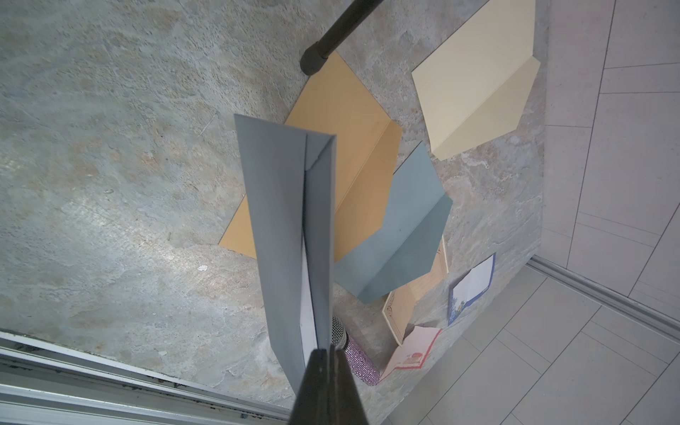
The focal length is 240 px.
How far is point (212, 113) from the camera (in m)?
0.203
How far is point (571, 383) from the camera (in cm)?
56.4
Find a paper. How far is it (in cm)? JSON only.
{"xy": [473, 80], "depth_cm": 32.3}
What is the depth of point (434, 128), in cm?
32.5
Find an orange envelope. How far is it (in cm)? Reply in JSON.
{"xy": [336, 107], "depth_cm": 25.1}
